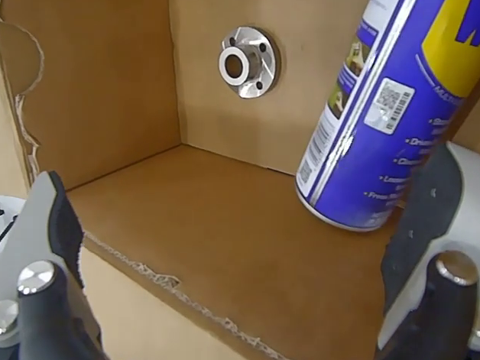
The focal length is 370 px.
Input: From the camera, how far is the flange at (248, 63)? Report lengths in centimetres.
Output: The camera is separated from the flange at (248, 63) by 23.5 centimetres.
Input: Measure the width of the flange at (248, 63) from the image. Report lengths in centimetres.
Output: Measured across, the flange at (248, 63) comes to 4.3 centimetres.
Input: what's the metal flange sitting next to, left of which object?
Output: The spray can
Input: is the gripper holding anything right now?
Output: No, nothing between the fingers
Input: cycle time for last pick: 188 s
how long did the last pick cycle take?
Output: 188 s
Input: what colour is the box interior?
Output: Brown
